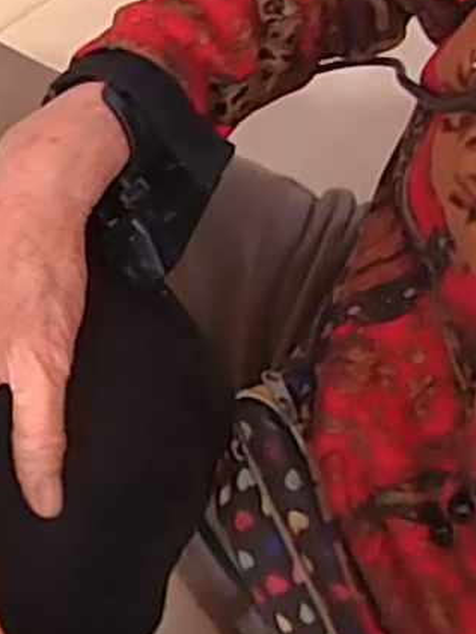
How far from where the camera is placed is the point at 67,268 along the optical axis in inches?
12.97

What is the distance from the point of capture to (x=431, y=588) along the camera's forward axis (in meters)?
0.351

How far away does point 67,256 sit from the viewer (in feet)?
1.080

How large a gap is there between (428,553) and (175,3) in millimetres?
240

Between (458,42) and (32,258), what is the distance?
168 millimetres

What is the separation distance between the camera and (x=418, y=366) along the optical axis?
37.5 cm

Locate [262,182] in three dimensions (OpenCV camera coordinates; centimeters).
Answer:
(1.5, -8.3, 56.3)

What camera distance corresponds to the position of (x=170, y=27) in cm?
35.6

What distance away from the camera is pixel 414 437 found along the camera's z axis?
36.5 cm

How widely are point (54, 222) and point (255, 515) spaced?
0.194 m

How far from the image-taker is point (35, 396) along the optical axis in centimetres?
33.2

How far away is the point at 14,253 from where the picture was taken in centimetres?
31.9

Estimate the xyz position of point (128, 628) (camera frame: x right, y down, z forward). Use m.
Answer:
(-0.071, 0.202, 0.585)

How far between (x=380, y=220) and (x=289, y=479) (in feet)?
0.398

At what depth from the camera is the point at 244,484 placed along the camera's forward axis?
0.452m

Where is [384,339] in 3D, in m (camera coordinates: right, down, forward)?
(0.060, 0.009, 0.383)

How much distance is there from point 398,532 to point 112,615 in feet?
0.952
